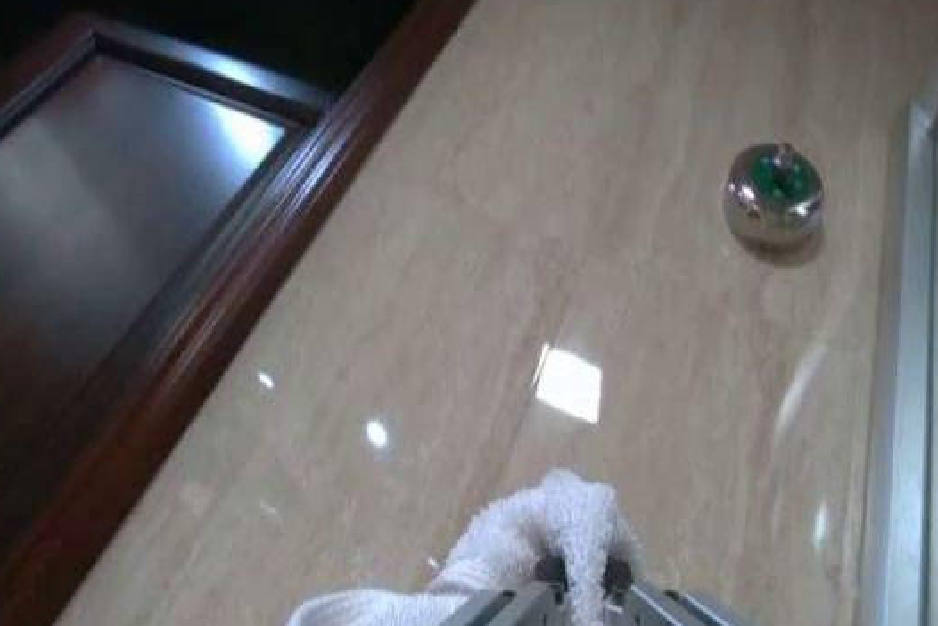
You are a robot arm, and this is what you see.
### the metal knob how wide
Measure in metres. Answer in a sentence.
The width of the metal knob is 0.089 metres.

